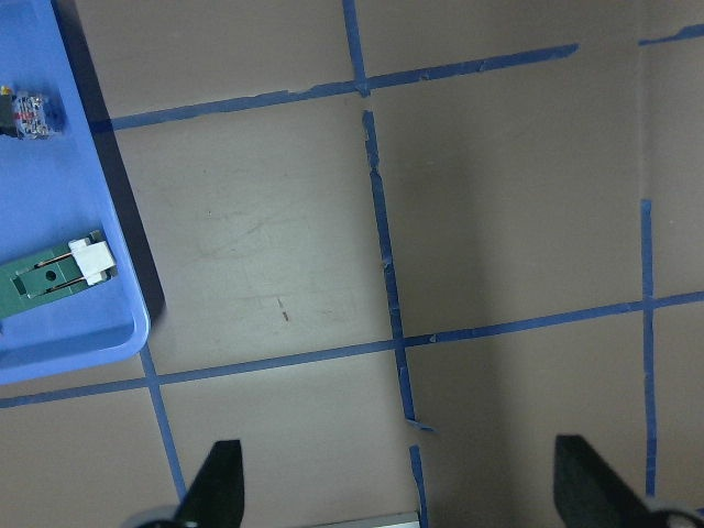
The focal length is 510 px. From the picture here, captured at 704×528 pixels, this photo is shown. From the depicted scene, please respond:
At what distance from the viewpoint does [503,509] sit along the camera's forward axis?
1.764ft

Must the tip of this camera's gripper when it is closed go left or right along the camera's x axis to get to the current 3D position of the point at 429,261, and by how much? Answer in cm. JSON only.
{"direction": "right", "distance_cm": 5.5}

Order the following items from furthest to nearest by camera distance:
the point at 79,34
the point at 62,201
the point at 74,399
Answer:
the point at 74,399 > the point at 62,201 > the point at 79,34

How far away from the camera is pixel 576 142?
0.447 meters

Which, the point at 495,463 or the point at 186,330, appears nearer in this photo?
the point at 186,330

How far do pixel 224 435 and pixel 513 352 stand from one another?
0.296 metres

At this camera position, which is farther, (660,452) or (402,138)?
(660,452)

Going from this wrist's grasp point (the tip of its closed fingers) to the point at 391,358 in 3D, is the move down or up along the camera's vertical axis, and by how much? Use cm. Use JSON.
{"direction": "down", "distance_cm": 3.3}

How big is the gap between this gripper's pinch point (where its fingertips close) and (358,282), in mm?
315

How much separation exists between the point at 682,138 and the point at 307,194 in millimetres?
336

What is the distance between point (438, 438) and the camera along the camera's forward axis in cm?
51.5

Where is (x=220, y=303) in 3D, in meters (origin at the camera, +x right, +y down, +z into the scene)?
(-0.127, 0.037, 0.475)

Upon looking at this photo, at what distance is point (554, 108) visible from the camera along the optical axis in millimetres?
439

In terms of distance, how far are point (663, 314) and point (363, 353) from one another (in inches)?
11.47

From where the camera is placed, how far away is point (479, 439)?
1.695 ft

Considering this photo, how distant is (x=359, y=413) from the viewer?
50.6 cm

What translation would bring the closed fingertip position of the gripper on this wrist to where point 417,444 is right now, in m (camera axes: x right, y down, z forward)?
(0.050, 0.126, 0.356)

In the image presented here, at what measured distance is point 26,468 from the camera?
1.682ft

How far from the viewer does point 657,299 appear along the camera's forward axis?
0.485 meters

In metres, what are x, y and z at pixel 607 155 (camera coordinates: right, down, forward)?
(0.222, -0.095, 0.450)

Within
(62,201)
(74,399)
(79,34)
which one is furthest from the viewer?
(74,399)

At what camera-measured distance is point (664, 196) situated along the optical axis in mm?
461

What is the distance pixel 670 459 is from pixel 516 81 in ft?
1.370

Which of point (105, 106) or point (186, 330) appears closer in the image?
point (105, 106)

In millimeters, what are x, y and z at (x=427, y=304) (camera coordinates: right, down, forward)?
(66, 39, 480)

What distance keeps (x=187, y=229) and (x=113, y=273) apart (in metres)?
0.074

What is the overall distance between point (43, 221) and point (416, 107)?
13.53 inches
